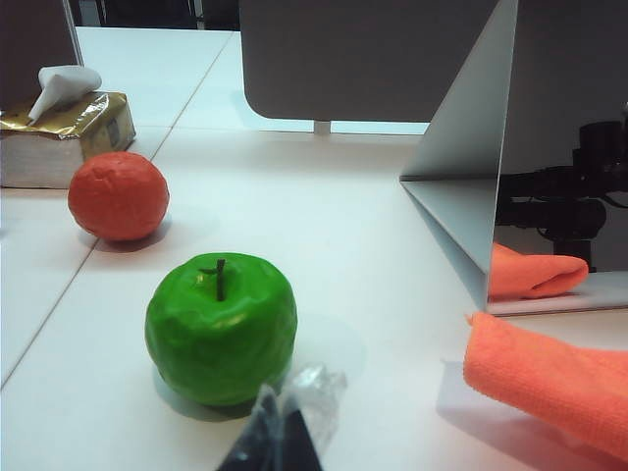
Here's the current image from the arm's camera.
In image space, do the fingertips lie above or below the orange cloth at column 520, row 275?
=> below
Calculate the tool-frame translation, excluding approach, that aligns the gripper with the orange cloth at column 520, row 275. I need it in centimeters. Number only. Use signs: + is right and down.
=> (+14.2, +9.0)
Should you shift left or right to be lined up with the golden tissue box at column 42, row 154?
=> left
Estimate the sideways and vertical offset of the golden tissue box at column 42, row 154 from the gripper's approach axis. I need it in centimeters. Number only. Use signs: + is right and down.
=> (-26.2, +6.0)
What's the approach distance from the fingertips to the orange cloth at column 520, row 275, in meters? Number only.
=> 0.189
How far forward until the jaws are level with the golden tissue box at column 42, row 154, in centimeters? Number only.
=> 34.6
